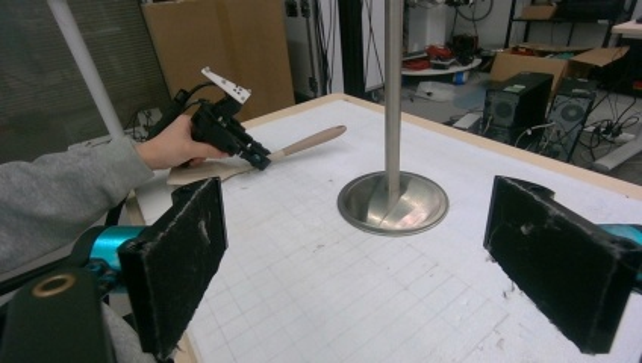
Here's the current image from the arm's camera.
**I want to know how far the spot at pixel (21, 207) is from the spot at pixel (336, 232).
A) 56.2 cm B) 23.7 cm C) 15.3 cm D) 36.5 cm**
D

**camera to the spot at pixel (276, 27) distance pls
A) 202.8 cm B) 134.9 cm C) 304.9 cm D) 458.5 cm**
A

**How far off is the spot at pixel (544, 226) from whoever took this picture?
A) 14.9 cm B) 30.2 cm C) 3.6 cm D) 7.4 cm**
D

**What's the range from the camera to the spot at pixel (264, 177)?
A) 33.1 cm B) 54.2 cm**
B

